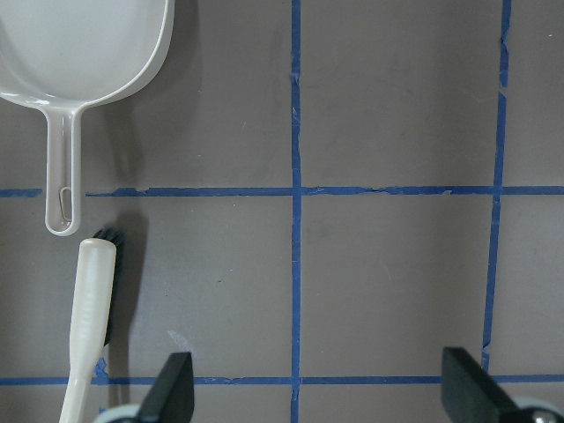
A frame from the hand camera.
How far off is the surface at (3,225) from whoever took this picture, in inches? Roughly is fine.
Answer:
~19 in
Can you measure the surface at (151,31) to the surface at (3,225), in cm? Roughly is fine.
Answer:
~29 cm
